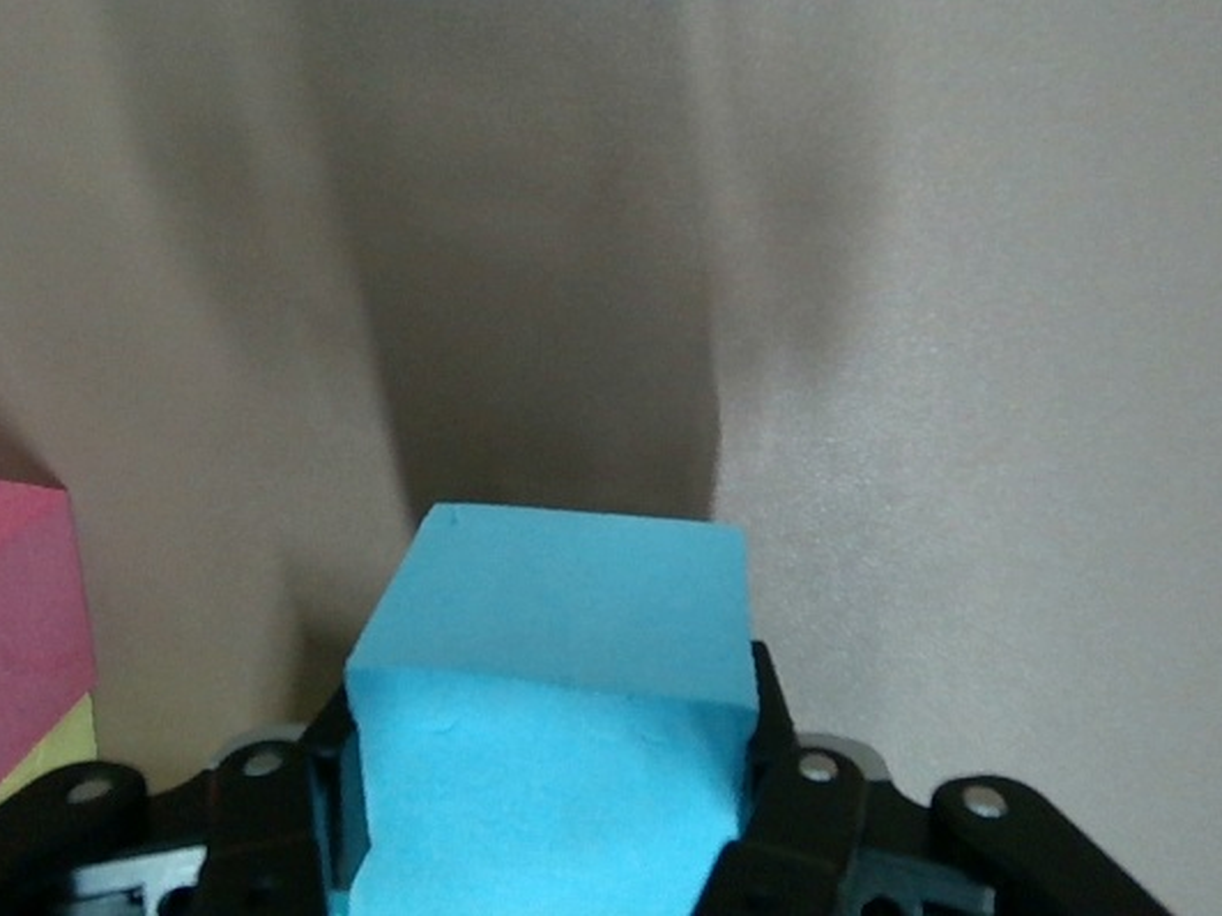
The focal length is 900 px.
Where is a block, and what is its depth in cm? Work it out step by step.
Location: (553, 673)
Opposite edges: (353, 710), (755, 710)
Size in pixels = 755 - 353 = 402 px
Real size: about 5.7 cm
Distance = focal length * real size / size in pixels = 900 * 5.7 / 402 = 12.8 cm
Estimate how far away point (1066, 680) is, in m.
0.206
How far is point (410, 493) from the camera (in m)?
0.205
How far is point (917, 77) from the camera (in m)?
0.162
